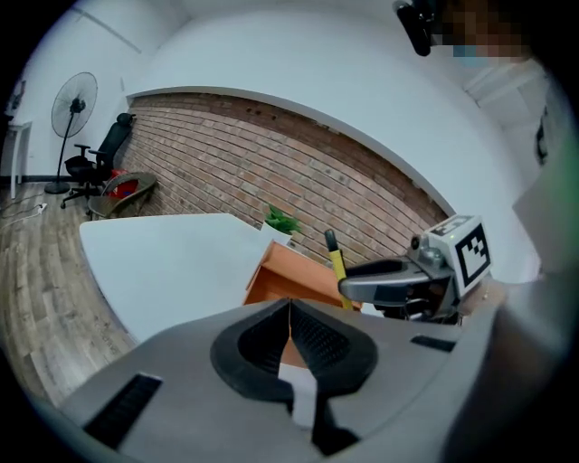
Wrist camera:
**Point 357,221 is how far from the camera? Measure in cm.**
73.9 cm

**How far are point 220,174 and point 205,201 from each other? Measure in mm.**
201 mm

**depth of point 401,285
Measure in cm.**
11.5 cm

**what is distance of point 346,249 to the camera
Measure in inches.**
30.2 in

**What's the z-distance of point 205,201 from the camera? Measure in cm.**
82.1 cm

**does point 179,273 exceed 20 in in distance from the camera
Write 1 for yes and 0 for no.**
0

